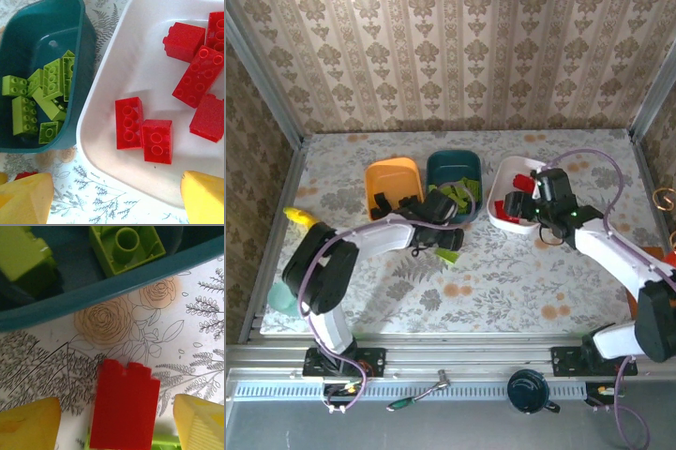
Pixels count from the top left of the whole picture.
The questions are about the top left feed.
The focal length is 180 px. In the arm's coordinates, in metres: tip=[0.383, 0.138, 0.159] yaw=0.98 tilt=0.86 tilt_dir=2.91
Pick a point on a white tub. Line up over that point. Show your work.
White tub: pixel (99, 98)
Going straight down, the gripper lands at: (161, 178)
Gap right in the image ≈ -0.055 m
Gap up in the image ≈ 0.092 m
Image right, in the arm's axes = (cos(yaw), sin(yaw)) = (cos(0.98), sin(0.98)) = (0.557, 0.830)
Image up, in the arm's axes = (-sin(yaw), cos(yaw)) = (-0.830, 0.557)
Move = gap right × image right + gap up × image up = -0.055 × (0.557, 0.830) + 0.092 × (-0.830, 0.557) = (-0.107, 0.006) m
New position = tip + move = (0.383, 0.138) + (-0.107, 0.006) = (0.276, 0.144) m
Length of the move = √((-0.107)² + 0.006²) = 0.107 m
Already lined up (within 0.02 m)? 0.107 ≥ 0.02, so no
